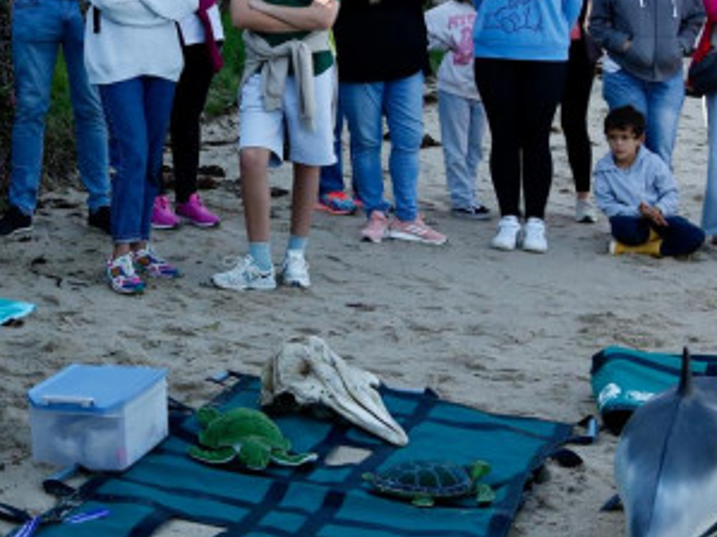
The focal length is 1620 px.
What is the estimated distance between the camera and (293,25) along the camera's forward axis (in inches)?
247

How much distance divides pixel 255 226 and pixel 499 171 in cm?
163

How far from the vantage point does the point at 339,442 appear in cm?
463

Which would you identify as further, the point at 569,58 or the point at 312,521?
the point at 569,58

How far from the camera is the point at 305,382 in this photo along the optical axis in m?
4.75

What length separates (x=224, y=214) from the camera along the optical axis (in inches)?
306

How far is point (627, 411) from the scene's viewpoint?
15.8ft

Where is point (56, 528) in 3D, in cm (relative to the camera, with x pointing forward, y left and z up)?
(385, 72, -62)

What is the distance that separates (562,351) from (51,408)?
7.22ft

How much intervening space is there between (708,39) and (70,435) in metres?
4.52

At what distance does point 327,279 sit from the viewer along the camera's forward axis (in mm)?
6695

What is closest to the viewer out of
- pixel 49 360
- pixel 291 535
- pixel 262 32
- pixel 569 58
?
pixel 291 535

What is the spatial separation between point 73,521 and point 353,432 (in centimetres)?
106

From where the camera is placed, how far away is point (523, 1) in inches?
285

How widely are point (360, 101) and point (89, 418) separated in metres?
3.44

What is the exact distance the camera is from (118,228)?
20.3 ft

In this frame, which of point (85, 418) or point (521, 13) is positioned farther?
point (521, 13)

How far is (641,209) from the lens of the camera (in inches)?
293

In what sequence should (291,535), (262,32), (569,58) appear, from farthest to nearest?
(569,58) > (262,32) > (291,535)

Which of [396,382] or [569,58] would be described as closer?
[396,382]

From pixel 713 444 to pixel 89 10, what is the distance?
3383mm

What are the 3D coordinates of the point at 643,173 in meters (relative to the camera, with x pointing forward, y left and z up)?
(7.58, -1.30, 0.44)

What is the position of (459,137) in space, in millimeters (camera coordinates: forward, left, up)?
(8302, -508, 667)
